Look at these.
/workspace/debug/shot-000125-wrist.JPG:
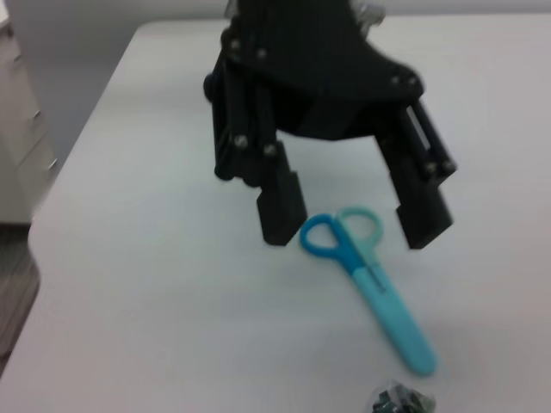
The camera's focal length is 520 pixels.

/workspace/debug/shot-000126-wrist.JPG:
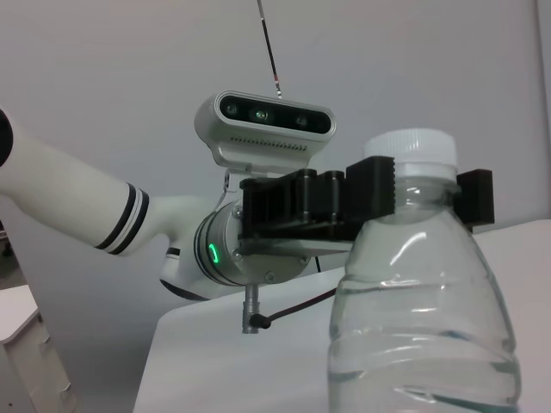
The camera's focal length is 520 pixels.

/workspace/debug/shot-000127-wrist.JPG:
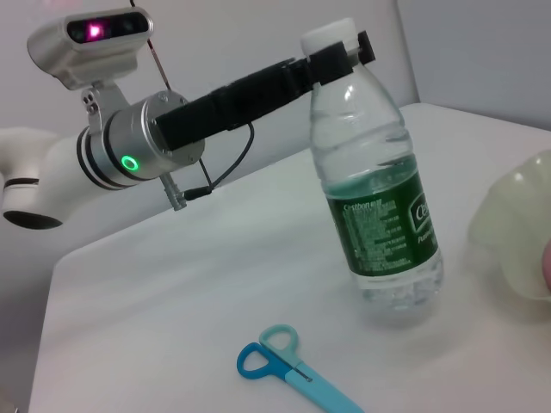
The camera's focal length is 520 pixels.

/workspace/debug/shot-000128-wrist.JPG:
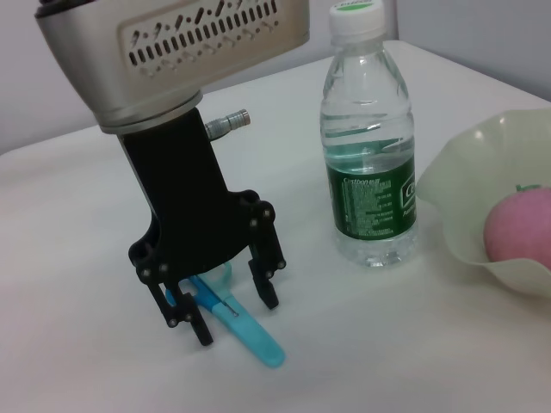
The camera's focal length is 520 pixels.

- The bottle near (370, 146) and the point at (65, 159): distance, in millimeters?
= 447
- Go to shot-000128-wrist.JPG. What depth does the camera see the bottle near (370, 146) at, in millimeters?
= 322
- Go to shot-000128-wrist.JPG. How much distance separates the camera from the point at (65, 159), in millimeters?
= 637
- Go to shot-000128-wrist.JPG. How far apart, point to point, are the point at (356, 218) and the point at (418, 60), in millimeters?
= 427
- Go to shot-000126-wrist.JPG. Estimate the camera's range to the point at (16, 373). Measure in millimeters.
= 1328
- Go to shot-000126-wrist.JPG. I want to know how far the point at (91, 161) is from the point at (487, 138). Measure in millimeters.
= 546
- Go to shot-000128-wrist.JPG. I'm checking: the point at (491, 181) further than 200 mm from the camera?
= Yes
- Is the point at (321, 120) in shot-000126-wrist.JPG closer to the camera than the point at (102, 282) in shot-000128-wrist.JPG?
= Yes
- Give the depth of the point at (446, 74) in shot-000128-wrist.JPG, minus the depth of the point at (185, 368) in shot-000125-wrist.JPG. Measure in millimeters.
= 395
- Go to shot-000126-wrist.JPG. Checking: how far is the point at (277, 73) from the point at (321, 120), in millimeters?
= 394
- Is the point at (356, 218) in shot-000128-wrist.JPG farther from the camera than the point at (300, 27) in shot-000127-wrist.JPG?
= No
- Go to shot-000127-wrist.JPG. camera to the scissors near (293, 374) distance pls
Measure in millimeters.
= 367
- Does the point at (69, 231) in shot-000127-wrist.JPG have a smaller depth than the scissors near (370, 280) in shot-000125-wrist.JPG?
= No
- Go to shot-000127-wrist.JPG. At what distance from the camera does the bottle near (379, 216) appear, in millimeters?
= 313
